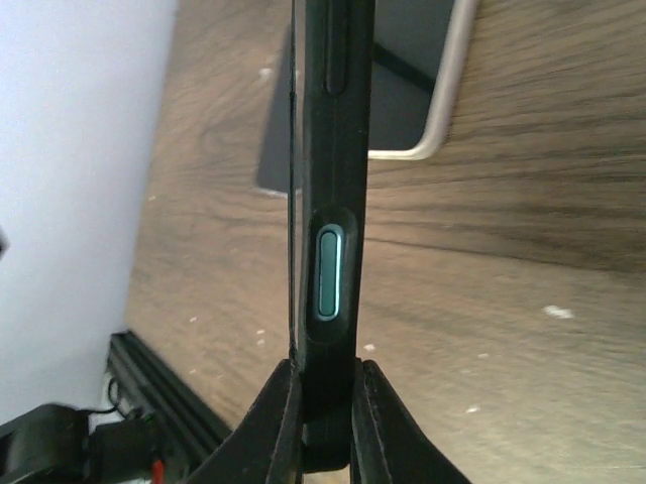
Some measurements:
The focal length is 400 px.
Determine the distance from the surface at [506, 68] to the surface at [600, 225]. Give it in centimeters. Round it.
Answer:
9 centimeters
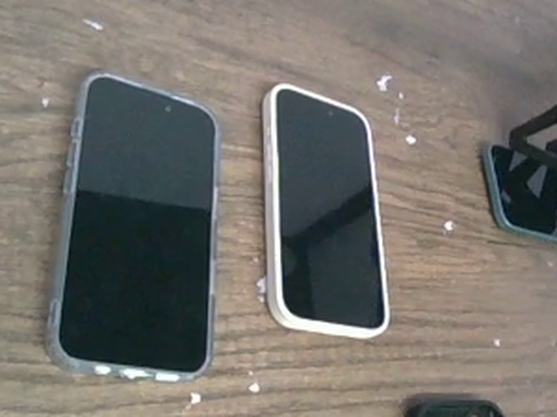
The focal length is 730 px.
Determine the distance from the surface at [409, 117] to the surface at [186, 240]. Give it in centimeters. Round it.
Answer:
22 centimeters
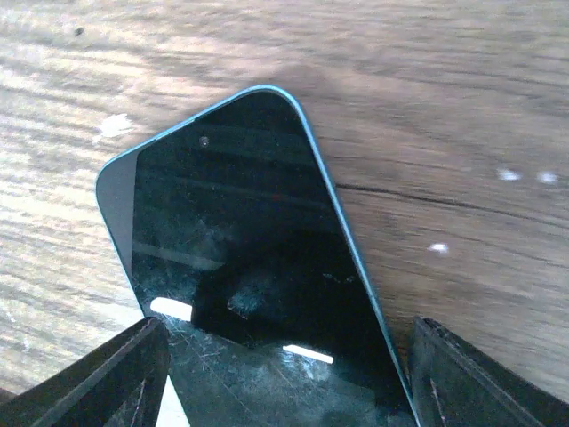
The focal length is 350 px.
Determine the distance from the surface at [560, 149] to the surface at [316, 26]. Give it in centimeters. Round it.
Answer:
7 centimeters
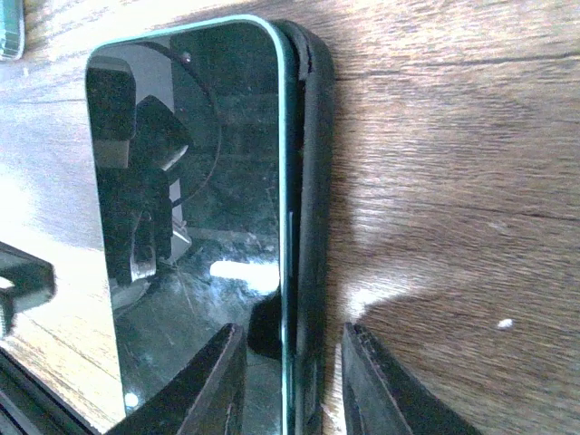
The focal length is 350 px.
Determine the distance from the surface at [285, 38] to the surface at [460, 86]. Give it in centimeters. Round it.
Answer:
4 centimeters
